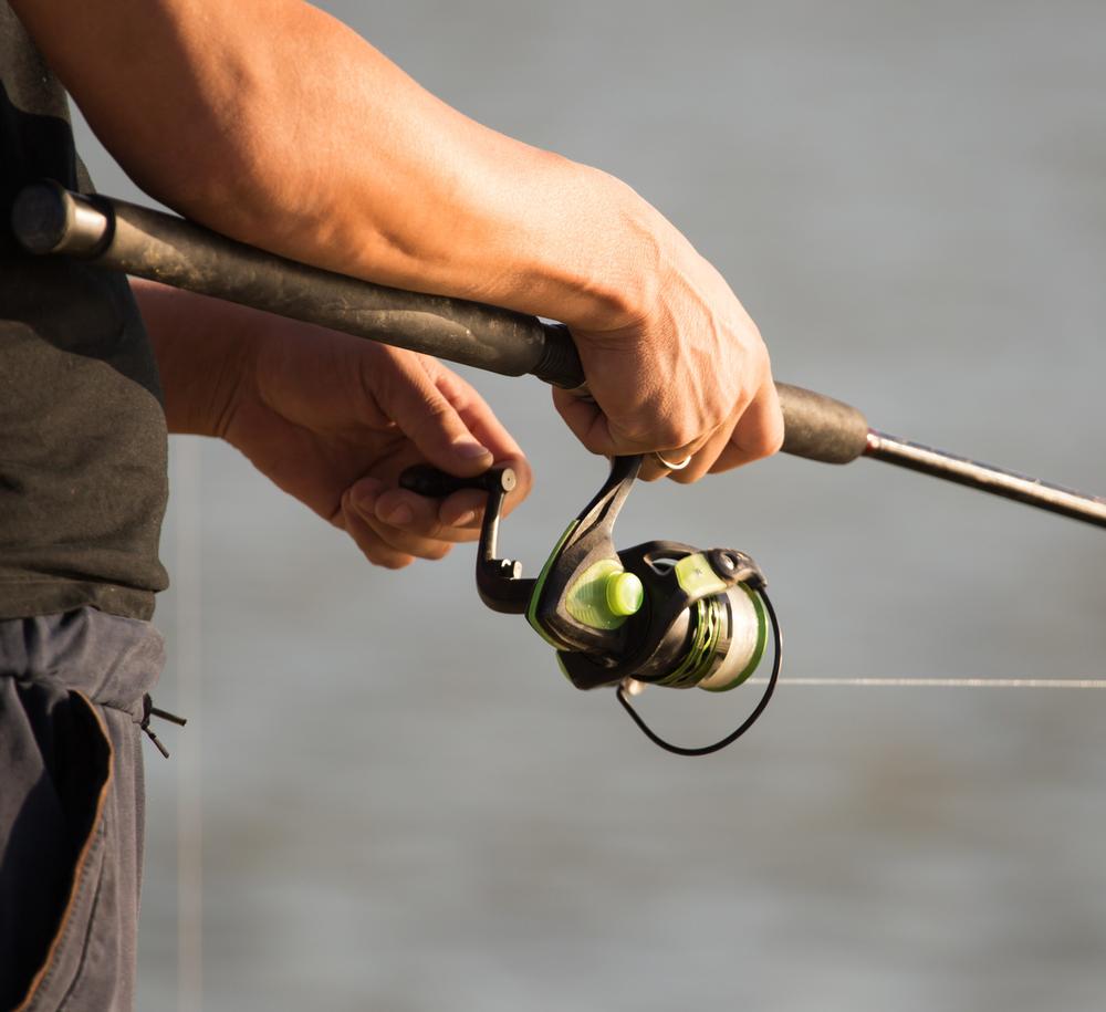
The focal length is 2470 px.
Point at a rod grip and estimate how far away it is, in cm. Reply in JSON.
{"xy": [356, 301], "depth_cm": 111.5}
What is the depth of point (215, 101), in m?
1.019
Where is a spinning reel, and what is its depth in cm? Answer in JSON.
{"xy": [626, 600], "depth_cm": 126.5}
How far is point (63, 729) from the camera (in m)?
1.074
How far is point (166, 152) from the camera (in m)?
1.026
